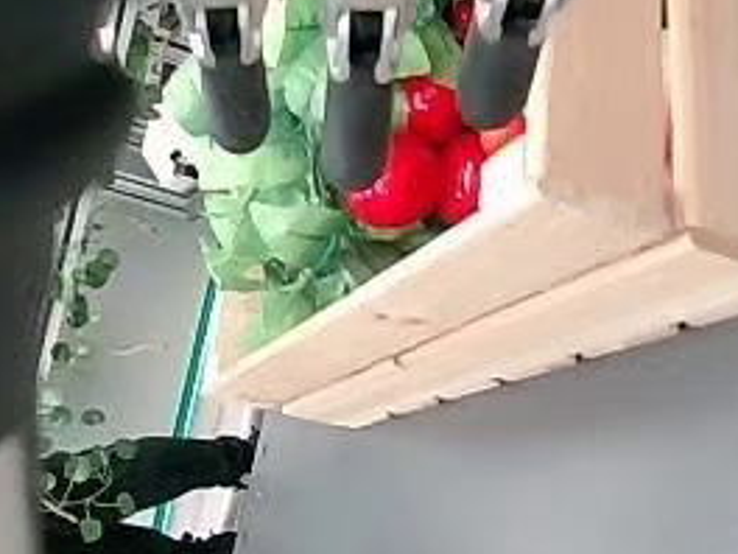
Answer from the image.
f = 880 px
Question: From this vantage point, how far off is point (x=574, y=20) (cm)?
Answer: Approx. 34.9 cm.

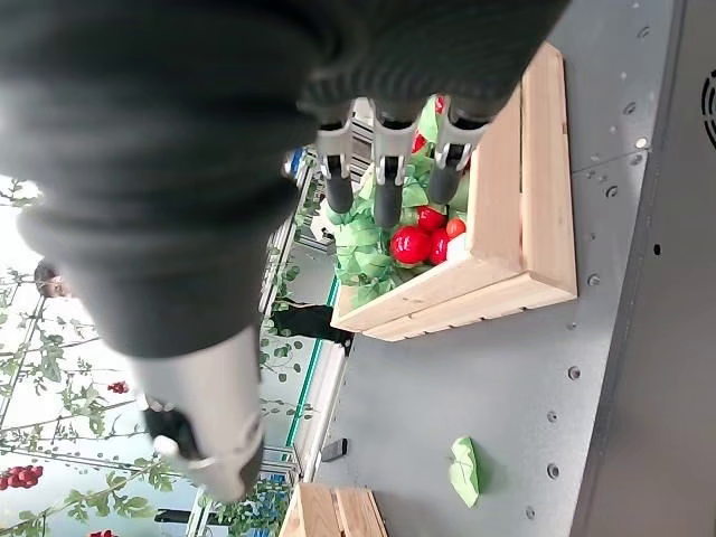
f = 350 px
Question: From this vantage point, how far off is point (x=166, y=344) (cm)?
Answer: Approx. 6.5 cm.

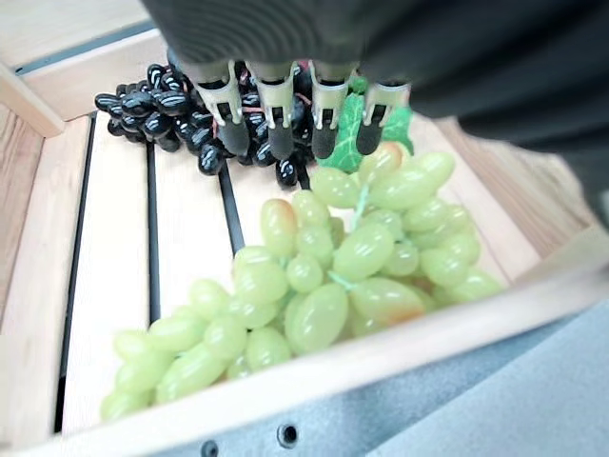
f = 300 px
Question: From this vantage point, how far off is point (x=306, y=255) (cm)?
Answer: Approx. 13.6 cm.

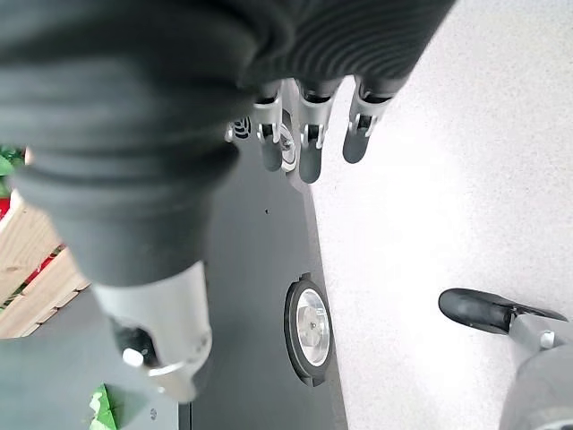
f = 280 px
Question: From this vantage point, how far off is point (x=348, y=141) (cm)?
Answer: Approx. 15.6 cm.

